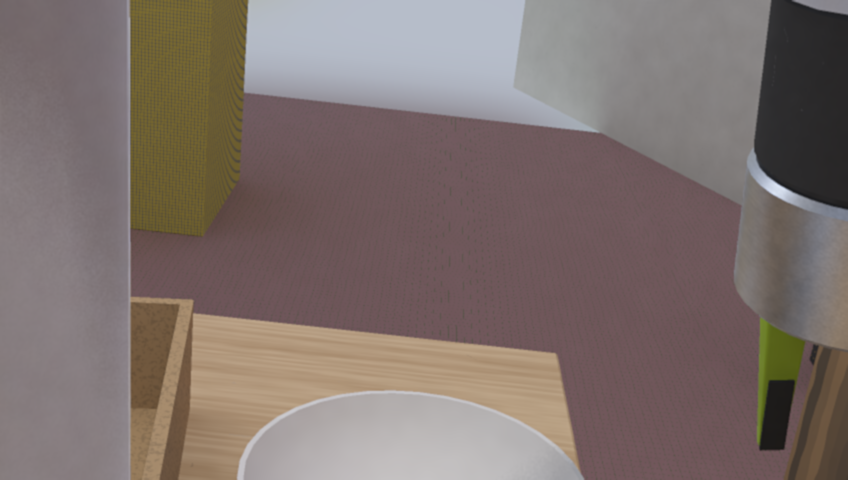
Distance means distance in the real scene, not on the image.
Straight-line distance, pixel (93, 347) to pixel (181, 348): 42.5 cm.
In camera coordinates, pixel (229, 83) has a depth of 344.8 cm.
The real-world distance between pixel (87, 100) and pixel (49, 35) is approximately 1.4 cm.
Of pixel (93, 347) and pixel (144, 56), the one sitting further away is pixel (144, 56).
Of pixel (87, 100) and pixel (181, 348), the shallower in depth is pixel (87, 100).
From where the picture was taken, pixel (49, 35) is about 14.3 cm away.
